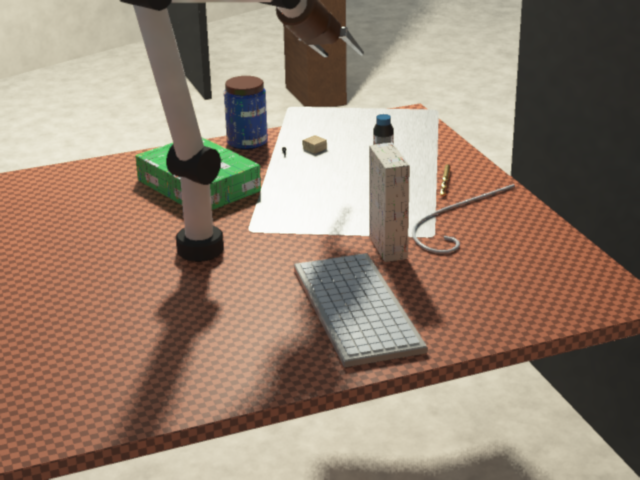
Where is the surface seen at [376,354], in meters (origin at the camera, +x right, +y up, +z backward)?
(0.083, -0.169, -1.745)

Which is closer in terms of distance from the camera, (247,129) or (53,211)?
(53,211)

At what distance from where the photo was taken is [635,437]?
2.523m

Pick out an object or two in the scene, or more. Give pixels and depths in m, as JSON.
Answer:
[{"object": "keyboard", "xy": [359, 310], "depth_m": 1.850}, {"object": "block", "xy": [314, 144], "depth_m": 2.399}]

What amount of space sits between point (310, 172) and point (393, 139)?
0.182 m

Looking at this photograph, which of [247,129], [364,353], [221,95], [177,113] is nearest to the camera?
[364,353]

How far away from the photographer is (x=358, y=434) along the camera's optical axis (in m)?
2.688

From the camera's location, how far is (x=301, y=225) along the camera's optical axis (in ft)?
7.007

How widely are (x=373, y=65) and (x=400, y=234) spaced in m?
2.890

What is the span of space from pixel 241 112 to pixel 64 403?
0.889 metres

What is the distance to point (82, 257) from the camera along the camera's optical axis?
6.719ft

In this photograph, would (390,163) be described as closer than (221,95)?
Yes

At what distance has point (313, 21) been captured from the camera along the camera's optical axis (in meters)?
2.059

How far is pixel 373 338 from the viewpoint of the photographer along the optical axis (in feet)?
5.829

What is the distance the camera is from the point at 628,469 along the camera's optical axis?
2563mm

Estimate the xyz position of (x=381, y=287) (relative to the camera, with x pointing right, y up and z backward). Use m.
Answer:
(0.099, -0.077, -1.911)

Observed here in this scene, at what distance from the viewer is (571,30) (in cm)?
246.0

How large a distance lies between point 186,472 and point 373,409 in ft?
1.544
